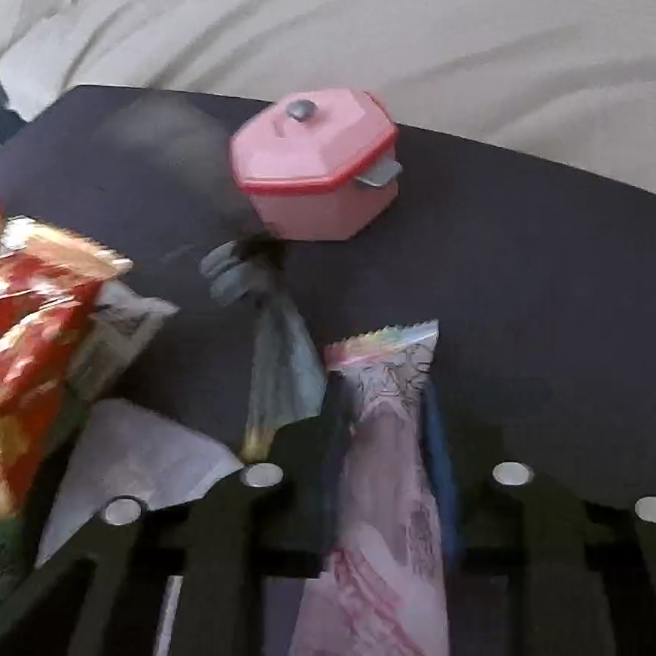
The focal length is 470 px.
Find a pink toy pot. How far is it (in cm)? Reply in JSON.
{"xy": [318, 175], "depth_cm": 16.0}
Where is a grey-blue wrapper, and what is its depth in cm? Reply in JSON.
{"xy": [277, 345], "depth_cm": 14.6}
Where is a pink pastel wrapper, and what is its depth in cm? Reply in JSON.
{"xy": [382, 480], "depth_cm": 9.5}
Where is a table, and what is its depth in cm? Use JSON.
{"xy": [608, 330], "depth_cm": 13.7}
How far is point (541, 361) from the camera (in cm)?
13.5
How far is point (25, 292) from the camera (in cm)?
11.1
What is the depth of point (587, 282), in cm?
15.0
